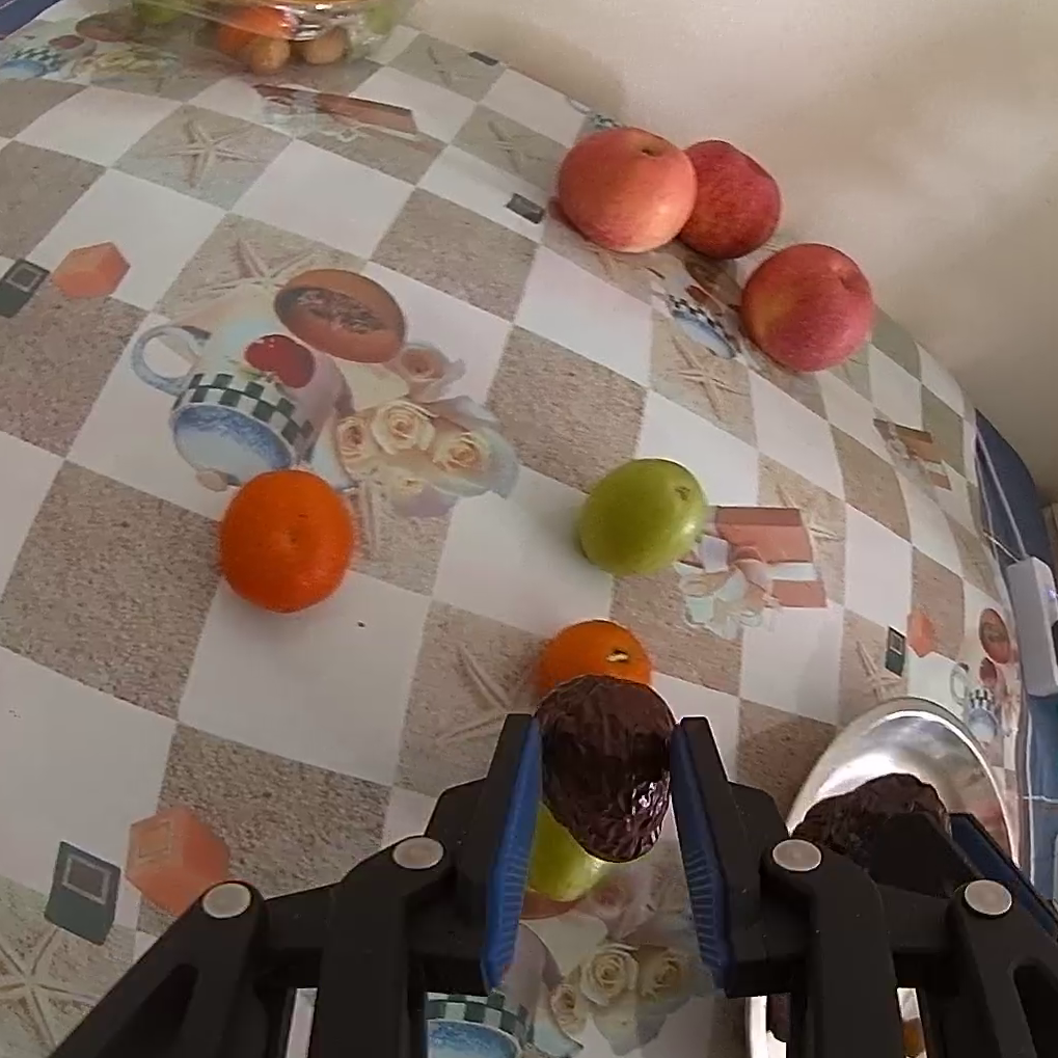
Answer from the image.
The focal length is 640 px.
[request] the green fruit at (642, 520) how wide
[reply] 4.6 centimetres.
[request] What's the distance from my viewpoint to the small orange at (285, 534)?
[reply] 15.2 centimetres.
